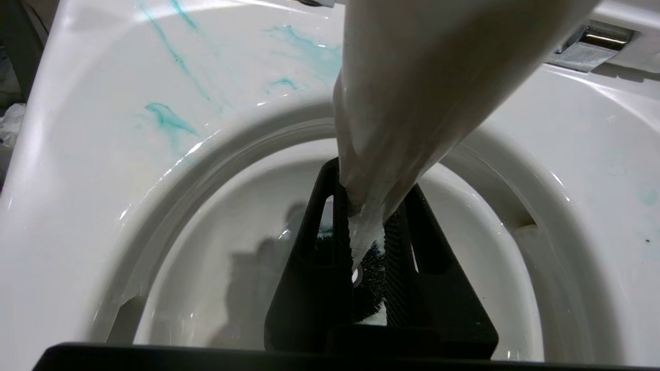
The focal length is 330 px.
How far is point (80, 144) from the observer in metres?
0.16

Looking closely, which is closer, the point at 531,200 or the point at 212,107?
the point at 212,107

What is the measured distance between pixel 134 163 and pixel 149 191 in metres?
0.02

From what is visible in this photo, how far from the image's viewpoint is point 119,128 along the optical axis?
164mm

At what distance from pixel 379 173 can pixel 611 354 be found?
0.21 meters

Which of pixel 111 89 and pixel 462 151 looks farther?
pixel 462 151

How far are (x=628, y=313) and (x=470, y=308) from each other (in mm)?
191

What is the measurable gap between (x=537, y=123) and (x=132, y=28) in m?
0.24

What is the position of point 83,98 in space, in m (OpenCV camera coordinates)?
(-0.123, -0.044, 0.163)

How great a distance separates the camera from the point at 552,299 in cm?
23.4

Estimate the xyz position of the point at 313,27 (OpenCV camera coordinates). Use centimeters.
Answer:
(-1.1, -9.2, 19.0)

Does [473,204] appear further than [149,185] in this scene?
Yes

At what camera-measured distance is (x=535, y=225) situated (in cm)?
22.9

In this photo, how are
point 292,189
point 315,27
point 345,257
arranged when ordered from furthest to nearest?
point 292,189, point 315,27, point 345,257

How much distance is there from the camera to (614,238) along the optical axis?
0.650 ft

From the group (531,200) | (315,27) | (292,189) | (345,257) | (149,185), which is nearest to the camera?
(345,257)

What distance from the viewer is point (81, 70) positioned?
165 mm

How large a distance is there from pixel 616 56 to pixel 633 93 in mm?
35

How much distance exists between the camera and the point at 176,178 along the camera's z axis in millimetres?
169

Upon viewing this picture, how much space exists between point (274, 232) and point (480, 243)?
0.563ft

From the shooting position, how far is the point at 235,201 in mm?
238

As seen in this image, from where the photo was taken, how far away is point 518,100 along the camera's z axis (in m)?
0.20

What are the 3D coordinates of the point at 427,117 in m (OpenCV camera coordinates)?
(0.018, -0.013, 0.063)
